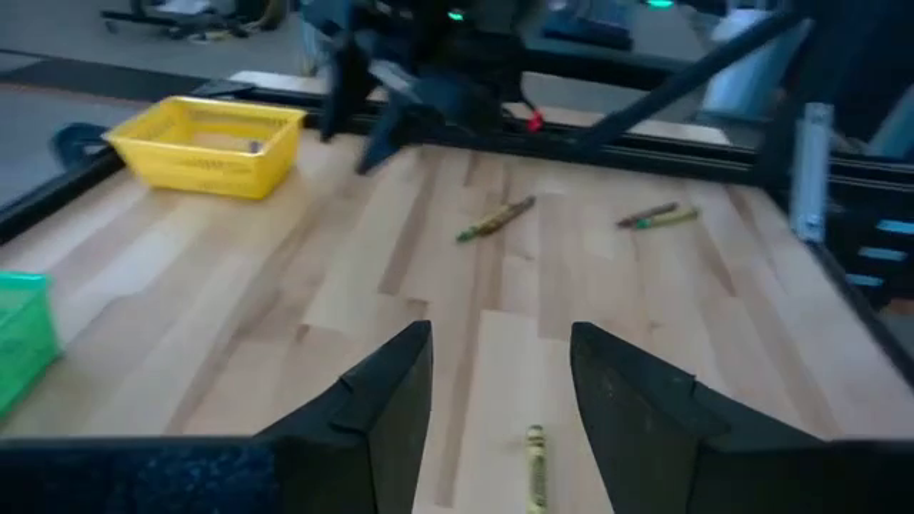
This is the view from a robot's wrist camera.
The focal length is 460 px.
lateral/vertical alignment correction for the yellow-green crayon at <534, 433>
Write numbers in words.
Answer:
right: one inch; down: five inches
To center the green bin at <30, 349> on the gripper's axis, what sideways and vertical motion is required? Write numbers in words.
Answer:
left: eleven inches; down: four inches
